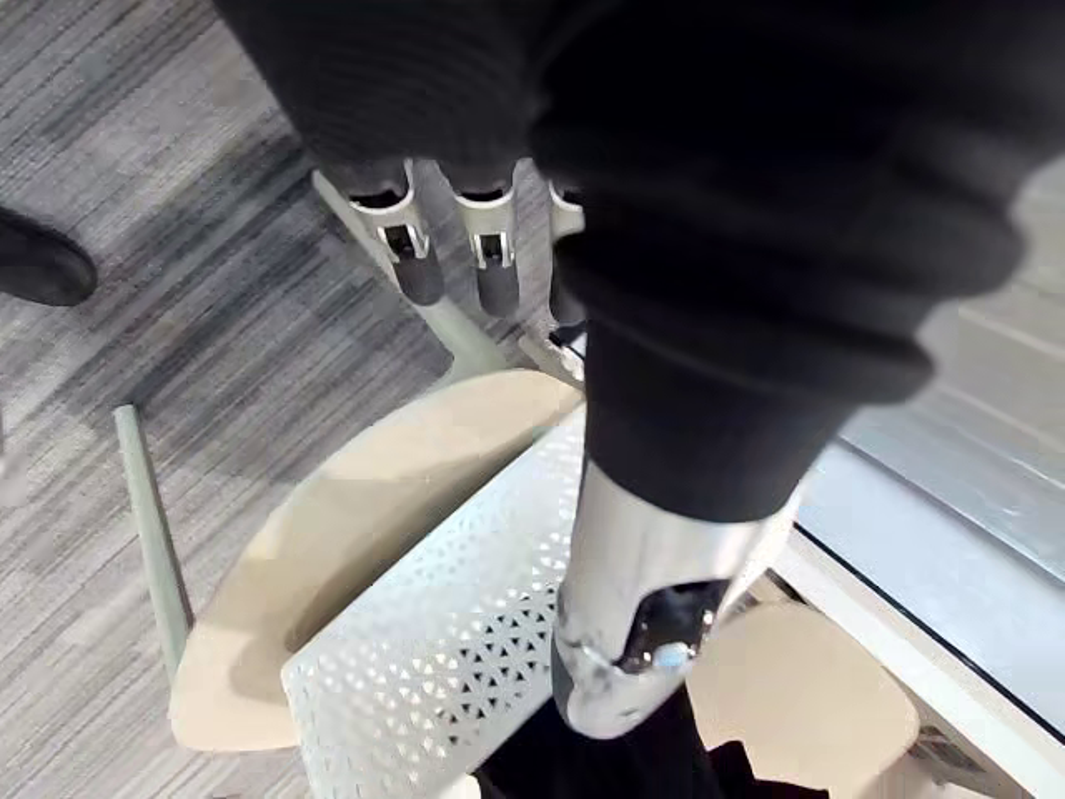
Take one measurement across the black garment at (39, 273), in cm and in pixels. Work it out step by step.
Physical size ≈ 6.8 cm
Endpoints: (32, 299), (53, 231)
Apparent size = √((53 - 32)² + (299 - 231)²) = 71 px
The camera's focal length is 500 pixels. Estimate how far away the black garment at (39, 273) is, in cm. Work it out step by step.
Distance from the camera = focal length · physical size / apparent size = 500 · 6.8 / 71 = 47.9 cm
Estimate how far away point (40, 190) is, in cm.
46.2
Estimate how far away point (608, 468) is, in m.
0.07
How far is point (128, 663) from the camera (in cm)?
76.1
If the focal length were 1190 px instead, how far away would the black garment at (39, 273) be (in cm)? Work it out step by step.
Distance from the camera = focal length · physical size / apparent size = 1190 · 6.8 / 71 = 114.0 cm
